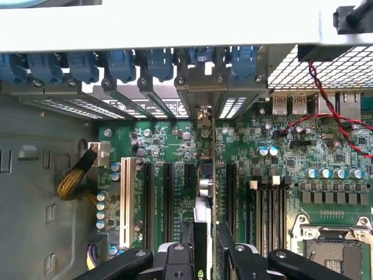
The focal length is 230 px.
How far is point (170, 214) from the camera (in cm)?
22.7
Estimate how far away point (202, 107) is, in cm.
17.2
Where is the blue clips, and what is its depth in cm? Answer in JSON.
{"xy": [123, 65], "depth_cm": 11.2}
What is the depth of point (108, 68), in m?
0.12
